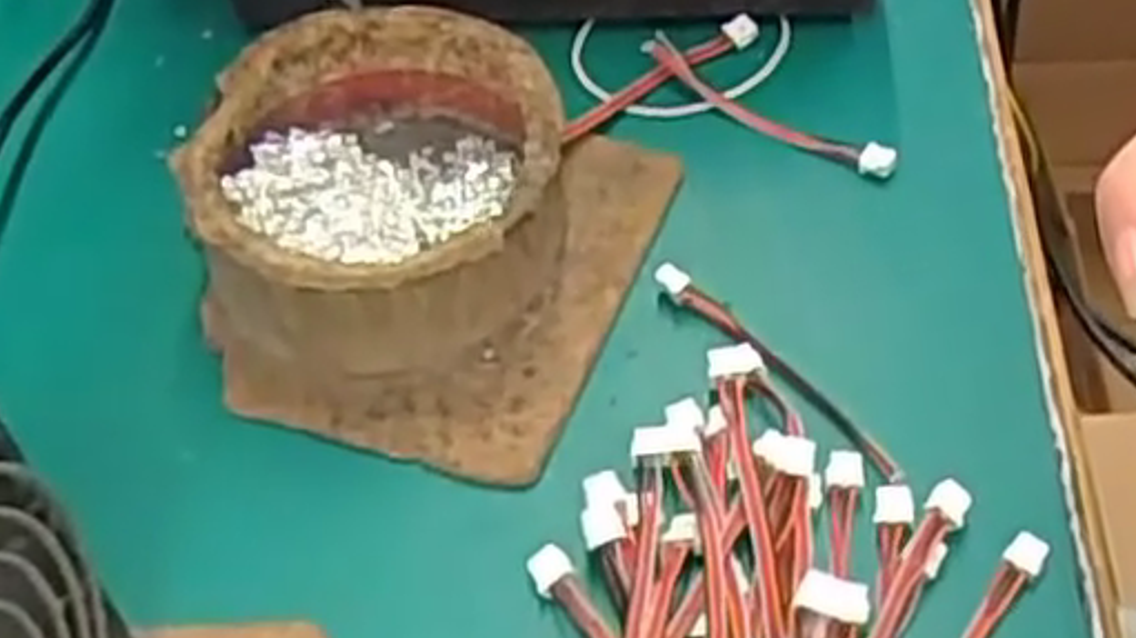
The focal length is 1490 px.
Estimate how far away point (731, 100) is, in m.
0.395
